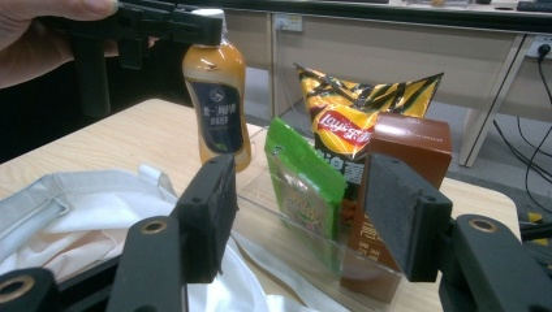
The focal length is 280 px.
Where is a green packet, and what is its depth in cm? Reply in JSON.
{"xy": [306, 189], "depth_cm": 26.5}
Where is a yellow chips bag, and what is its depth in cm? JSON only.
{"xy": [341, 122], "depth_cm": 29.3}
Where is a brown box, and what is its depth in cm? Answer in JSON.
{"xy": [408, 139], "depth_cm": 19.3}
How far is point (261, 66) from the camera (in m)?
1.802
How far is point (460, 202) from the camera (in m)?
0.413
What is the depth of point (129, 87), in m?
1.418
